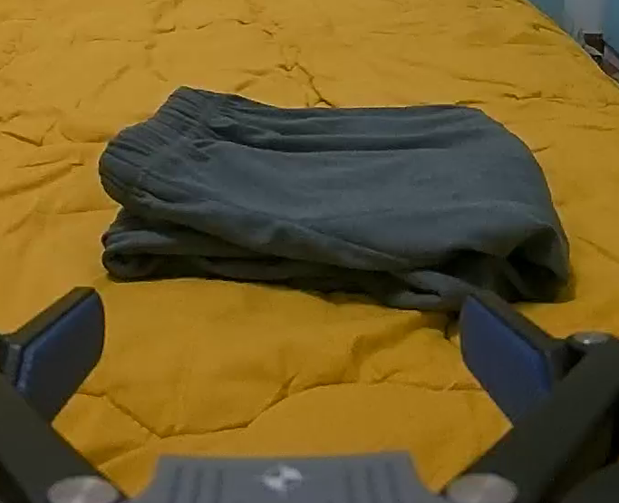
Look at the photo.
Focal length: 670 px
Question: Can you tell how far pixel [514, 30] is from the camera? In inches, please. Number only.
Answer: 31.0

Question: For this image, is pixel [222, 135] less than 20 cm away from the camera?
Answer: No.

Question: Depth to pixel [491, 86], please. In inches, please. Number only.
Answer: 24.9

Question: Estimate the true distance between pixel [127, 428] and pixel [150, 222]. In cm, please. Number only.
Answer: 14.2

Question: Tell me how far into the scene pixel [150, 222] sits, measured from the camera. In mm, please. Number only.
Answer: 370

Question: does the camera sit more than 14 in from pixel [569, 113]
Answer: Yes.

